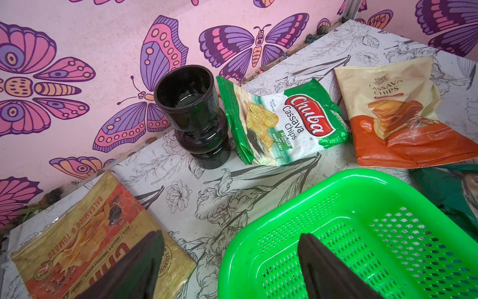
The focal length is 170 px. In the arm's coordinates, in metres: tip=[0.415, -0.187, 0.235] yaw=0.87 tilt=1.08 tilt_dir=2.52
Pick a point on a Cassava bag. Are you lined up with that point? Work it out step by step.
Cassava bag: pixel (282, 121)
Where the gripper would land if it went straight down: (251, 259)
Gap right in the picture ~ 0.090 m
Gap up in the picture ~ 0.261 m
Picture right, in the arm's axes = (cos(yaw), sin(yaw)) = (cos(0.87), sin(0.87)) = (0.645, 0.764)
Picture up, in the arm's axes = (-sin(yaw), cos(yaw)) = (-0.764, 0.645)
Move = gap right * picture right + gap up * picture up = 0.090 * (0.645, 0.764) + 0.261 * (-0.764, 0.645) = (-0.141, 0.237) m
Goal = tip + move = (0.415, -0.187) + (-0.141, 0.237) = (0.274, 0.050) m
Distance to move = sqrt((-0.141)**2 + 0.237**2) = 0.276 m
Lined up (within 0.02 m)? 0.276 >= 0.02, so no
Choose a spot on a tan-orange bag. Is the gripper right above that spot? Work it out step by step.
Tan-orange bag: pixel (85, 233)
Where the gripper would land if it went straight down: (251, 259)
Gap right in the picture ~ -0.333 m
Gap up in the picture ~ 0.047 m
Picture right, in the arm's axes = (cos(yaw), sin(yaw)) = (cos(0.87), sin(0.87)) = (0.645, 0.764)
Picture up, in the arm's axes = (-sin(yaw), cos(yaw)) = (-0.764, 0.645)
Move = gap right * picture right + gap up * picture up = -0.333 * (0.645, 0.764) + 0.047 * (-0.764, 0.645) = (-0.251, -0.224) m
Goal = tip + move = (0.415, -0.187) + (-0.251, -0.224) = (0.164, -0.411) m
Distance to move = sqrt((-0.251)**2 + (-0.224)**2) = 0.336 m
Lined up (within 0.02 m)? 0.336 >= 0.02, so no
